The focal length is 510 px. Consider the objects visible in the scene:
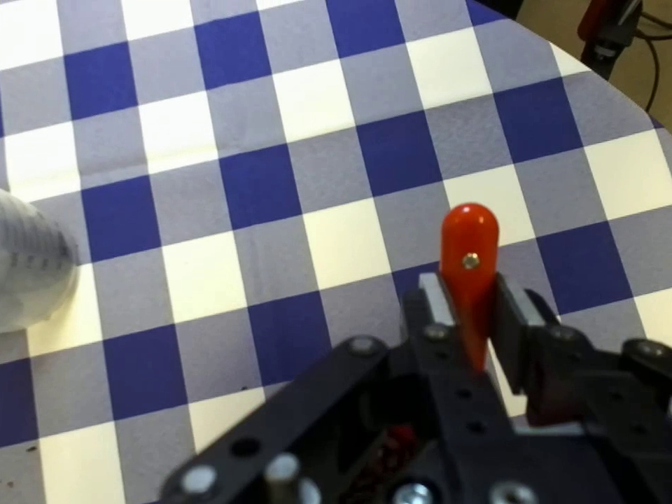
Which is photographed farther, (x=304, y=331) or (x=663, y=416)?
(x=304, y=331)

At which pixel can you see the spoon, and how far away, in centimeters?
(470, 241), 15.4 centimeters

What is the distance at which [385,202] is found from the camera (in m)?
0.290

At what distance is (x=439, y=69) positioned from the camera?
300mm

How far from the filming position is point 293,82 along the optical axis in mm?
307

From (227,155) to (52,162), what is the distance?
10.4cm

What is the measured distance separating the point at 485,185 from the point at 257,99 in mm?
142

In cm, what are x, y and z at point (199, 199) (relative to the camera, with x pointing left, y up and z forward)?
(7.8, 3.0, 30.2)

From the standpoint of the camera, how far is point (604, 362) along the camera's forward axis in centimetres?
11.7

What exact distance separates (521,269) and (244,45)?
0.210 m

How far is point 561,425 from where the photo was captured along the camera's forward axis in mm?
101

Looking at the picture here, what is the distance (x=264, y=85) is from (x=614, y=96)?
205mm

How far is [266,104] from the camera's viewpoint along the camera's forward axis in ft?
1.006

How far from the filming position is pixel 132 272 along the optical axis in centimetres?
29.9

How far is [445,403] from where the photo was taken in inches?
3.71

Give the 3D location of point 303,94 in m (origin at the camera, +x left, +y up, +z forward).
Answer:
(0.019, 0.093, 0.305)

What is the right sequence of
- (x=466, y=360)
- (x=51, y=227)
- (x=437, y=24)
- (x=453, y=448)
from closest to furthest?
(x=453, y=448) → (x=466, y=360) → (x=51, y=227) → (x=437, y=24)

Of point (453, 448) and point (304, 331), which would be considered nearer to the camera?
point (453, 448)
